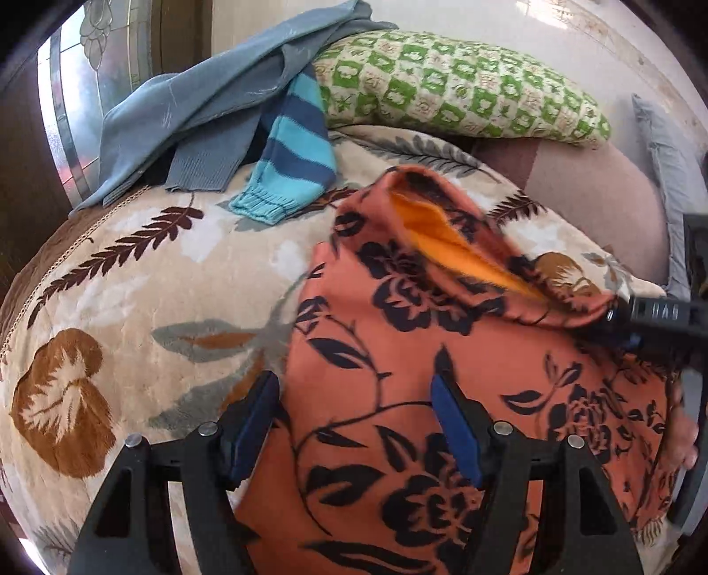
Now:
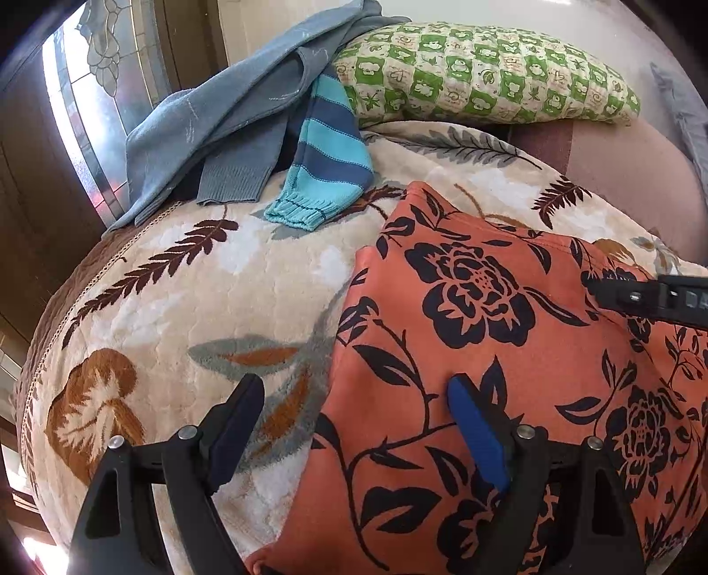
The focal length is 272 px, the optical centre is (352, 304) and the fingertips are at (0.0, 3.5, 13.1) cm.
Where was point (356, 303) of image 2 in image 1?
[314, 295]
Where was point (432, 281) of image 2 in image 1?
[383, 275]
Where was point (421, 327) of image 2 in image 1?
[371, 315]
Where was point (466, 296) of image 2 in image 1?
[413, 288]
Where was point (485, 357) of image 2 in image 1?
[432, 342]
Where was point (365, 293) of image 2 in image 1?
[322, 286]
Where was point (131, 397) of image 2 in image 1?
[97, 376]
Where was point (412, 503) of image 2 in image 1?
[349, 480]
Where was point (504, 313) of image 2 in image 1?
[450, 305]
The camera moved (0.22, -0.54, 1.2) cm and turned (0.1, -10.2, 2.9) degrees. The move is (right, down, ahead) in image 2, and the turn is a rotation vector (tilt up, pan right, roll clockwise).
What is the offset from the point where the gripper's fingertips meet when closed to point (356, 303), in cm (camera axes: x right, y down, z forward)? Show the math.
Match in image 1: (314, 295)
Lens distortion: too large to triangulate
Depth ≈ 14.6 cm
Right of the camera = (x − centre x) × depth / focal length = (356 − 352) × 14.6 / 272 = 0.2 cm
Down from the camera = (y − centre y) × depth / focal length = (303 − 304) × 14.6 / 272 = -0.1 cm
Offset = (right, down, depth) − fingertips = (0.2, -0.1, 14.6) − (0.0, 3.5, 13.1) = (0.2, -3.6, 1.5) cm
Between the fingers? no
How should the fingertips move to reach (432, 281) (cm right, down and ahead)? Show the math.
Match in image 1: (383, 275)
Lens distortion: small
Corrected for the turn = (383, 275) rotated by (-0.1, 10.2, -2.9) degrees = (432, 272)
Disparity in y = 272 − 281 = -9 px, too small to triangulate
Depth ≈ 13.7 cm
Right of the camera ≈ 4.2 cm
Down from the camera ≈ -1.2 cm
Offset = (right, down, depth) − fingertips = (4.2, -1.2, 13.7) − (0.0, 3.5, 13.1) = (4.2, -4.7, 0.6) cm
Between the fingers? no
